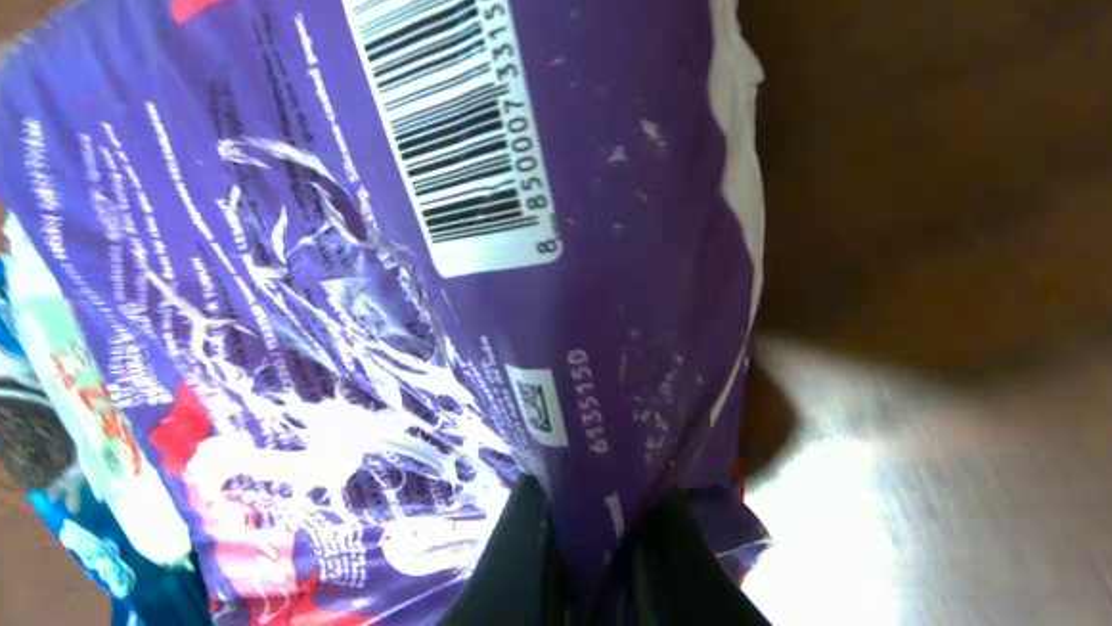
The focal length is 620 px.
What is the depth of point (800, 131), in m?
0.106
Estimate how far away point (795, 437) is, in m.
0.118
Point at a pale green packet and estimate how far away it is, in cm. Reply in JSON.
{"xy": [123, 481], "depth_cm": 19.0}
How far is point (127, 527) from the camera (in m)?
0.196
